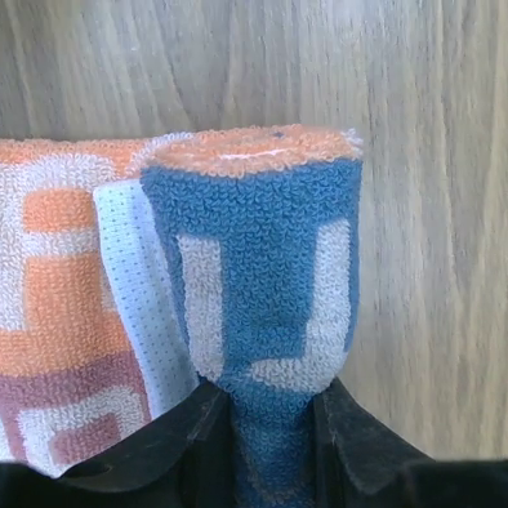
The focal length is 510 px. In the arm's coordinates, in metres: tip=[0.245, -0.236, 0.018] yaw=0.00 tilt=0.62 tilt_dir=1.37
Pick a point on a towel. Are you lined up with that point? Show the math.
Towel: pixel (9, 364)
Spot straight below the gripper: (275, 371)
Offset right in the picture ≈ -0.072 m
Offset up in the picture ≈ 0.007 m
Picture right, in the arm's axes = (cos(yaw), sin(yaw)) = (cos(0.00), sin(0.00)) = (1.000, 0.000)
Picture up, in the arm's axes = (-sin(yaw), cos(yaw)) = (0.000, 1.000)
Move = offset right × picture right + offset up × picture up = -0.072 × (1.000, 0.000) + 0.007 × (0.000, 1.000) = (-0.072, 0.007) m
Target = tip + move = (0.245, -0.236) + (-0.072, 0.007) = (0.173, -0.229) m
Length of the move = √((-0.072)² + 0.007²) = 0.072 m
Lined up (within 0.02 m)? 0.072 ≥ 0.02, so no
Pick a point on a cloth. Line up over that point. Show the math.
Cloth: pixel (255, 205)
Spot straight below the gripper: (275, 371)
Offset right in the picture ≈ -0.007 m
Offset up in the picture ≈ 0.051 m
Picture right, in the arm's axes = (cos(yaw), sin(yaw)) = (cos(0.00), sin(0.00)) = (1.000, 0.000)
Picture up, in the arm's axes = (-sin(yaw), cos(yaw)) = (0.000, 1.000)
Move = offset right × picture right + offset up × picture up = -0.007 × (1.000, 0.000) + 0.051 × (0.000, 1.000) = (-0.007, 0.051) m
Target = tip + move = (0.245, -0.236) + (-0.007, 0.051) = (0.238, -0.185) m
Length of the move = √((-0.007)² + 0.051²) = 0.051 m
Lined up before the move (within 0.02 m)? 0.051 ≥ 0.02, so no
